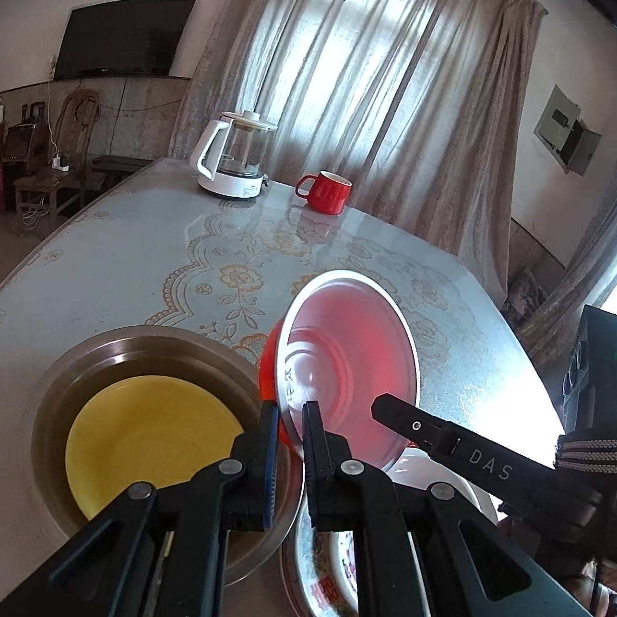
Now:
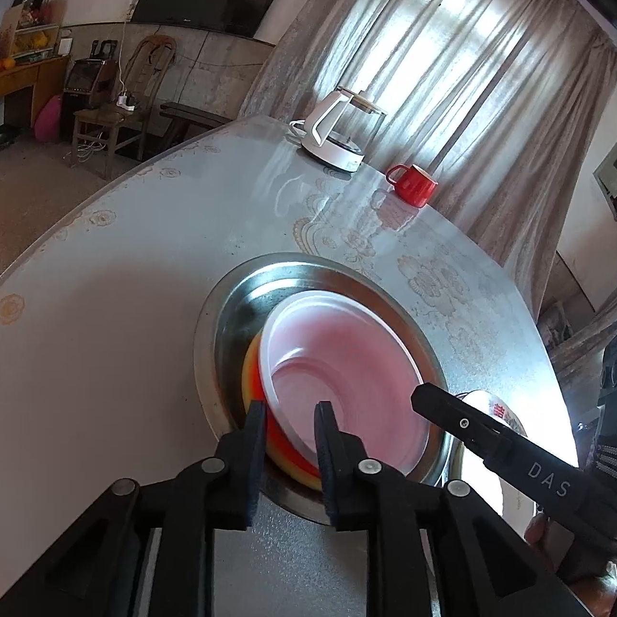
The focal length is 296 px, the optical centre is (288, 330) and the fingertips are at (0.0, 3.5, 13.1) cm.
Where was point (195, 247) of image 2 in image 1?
[64, 331]
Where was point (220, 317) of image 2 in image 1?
[37, 413]
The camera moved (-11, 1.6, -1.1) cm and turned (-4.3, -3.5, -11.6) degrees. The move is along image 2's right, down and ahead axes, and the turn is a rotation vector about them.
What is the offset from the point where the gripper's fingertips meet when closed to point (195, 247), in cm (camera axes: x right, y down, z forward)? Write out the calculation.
Match in image 1: (64, 331)
Lens distortion: too large to triangulate
Estimated depth ≈ 24.0 cm
Right of the camera ≈ -8.0 cm
Down from the camera ≈ -7.2 cm
From the fingertips = (right, down, depth) - fingertips = (-8.0, -7.2, 24.0) - (0.0, 3.5, 13.1) = (-8.0, -10.7, 10.9) cm
Between the fingers? no
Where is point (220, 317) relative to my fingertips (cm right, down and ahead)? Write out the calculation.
Match in image 1: (37, 413)
Lens distortion: too large to triangulate
Estimated depth ≈ 14.4 cm
Right of the camera = (x - centre x) * depth / focal length = (220 - 288) * 14.4 / 296 = -3.3 cm
Down from the camera = (y - centre y) * depth / focal length = (317 - 330) * 14.4 / 296 = -0.6 cm
From the fingertips = (right, down, depth) - fingertips = (-3.3, -0.6, 14.4) - (0.0, 3.5, 13.1) = (-3.3, -4.1, 1.3) cm
Between the fingers? no
